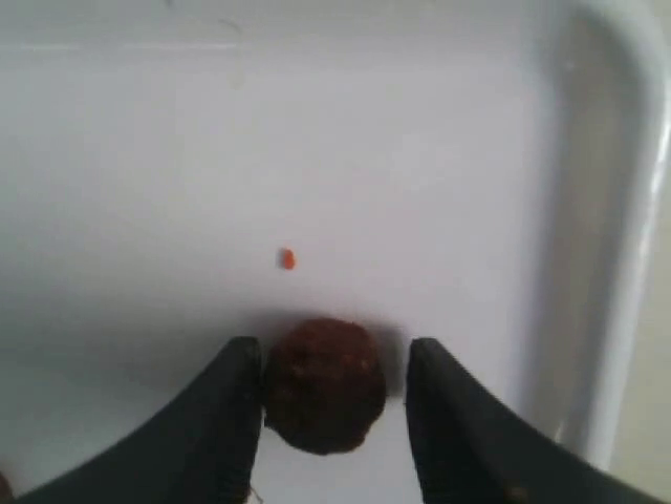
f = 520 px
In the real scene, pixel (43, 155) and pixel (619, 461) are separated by sixteen centimetres, point to point.
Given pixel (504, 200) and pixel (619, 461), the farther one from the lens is pixel (619, 461).
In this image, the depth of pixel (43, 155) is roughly twelve centimetres.
